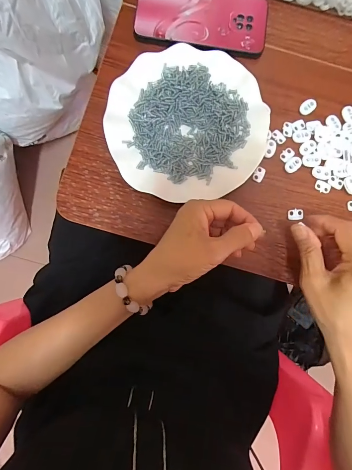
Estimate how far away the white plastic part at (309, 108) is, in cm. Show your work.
Endpoints: (300, 113), (315, 100)
Real size ≈ 2.6 cm
Apparent size = √((315 − 300)² + (113 − 100)²) = 20 px
Focal length ≈ 280 px
Distance = focal length × real size / apparent size = 280 × 2.6 / 20 = 36.4 cm
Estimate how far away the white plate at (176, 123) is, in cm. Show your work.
Endpoints: (102, 123), (269, 123)
Real size ≈ 19.9 cm
Apparent size = 269 − 102 = 167 px
Distance = focal length × real size / apparent size = 280 × 19.9 / 167 = 33.4 cm
